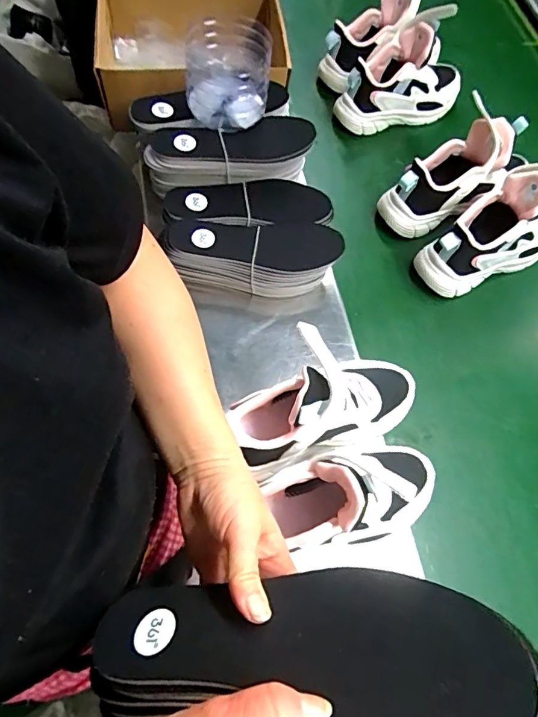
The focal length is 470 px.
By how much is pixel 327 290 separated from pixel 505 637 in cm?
45.1

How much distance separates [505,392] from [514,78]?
2.021 ft

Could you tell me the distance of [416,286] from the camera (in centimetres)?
66.3

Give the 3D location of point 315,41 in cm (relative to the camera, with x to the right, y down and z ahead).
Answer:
(8.8, -59.6, 87.9)

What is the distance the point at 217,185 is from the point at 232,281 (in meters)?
0.131

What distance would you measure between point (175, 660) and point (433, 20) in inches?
32.45

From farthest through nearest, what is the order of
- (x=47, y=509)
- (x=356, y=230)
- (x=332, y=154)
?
(x=332, y=154) > (x=356, y=230) > (x=47, y=509)

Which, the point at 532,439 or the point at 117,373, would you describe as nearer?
the point at 117,373

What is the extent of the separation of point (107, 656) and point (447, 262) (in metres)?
0.559

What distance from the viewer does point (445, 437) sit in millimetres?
581

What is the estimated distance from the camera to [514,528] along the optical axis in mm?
543

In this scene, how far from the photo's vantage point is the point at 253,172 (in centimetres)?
60.3

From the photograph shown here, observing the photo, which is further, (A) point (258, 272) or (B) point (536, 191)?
(B) point (536, 191)

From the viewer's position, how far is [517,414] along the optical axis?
60.9cm

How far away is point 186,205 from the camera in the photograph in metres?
0.591

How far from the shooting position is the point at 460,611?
0.239 meters

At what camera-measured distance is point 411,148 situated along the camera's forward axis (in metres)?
0.799

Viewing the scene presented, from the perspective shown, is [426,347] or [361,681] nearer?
[361,681]

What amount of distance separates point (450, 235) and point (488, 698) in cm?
48.7

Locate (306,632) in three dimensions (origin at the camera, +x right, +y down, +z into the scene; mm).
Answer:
(20, 147, 257)

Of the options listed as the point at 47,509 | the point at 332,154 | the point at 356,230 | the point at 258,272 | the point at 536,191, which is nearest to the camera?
the point at 47,509

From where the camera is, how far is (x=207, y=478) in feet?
1.025

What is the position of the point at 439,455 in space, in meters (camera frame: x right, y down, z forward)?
(0.203, 0.115, 0.571)
